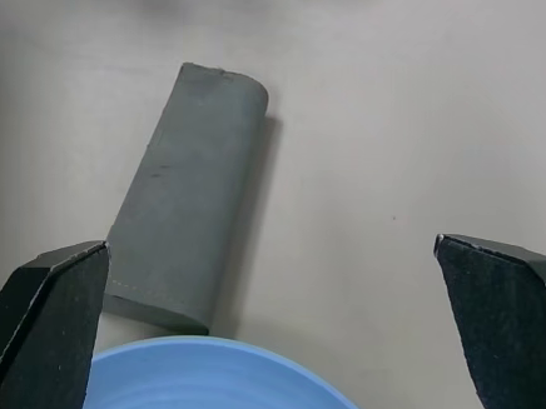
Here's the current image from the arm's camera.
<question>From where the camera stands, is point (501, 390) or point (398, 44) closer?</question>
<answer>point (501, 390)</answer>
<question>How far is it from point (501, 390) over to point (418, 70)?</question>
<answer>29.8 cm</answer>
<question>Tell me by how much point (418, 70) is farther from the camera than point (223, 199).</question>
<answer>10.4 cm</answer>
<question>I'd like the distance from the camera to point (313, 149).</question>
<answer>29.4 cm</answer>
<question>what depth is point (357, 19) at</question>
<answer>37.0 cm</answer>
<question>How much distance lies between point (357, 19) and point (398, 44), point to point?</question>
<answer>3.6 cm</answer>
<question>Report the depth value at point (53, 190).</question>
<answer>25.3 cm</answer>
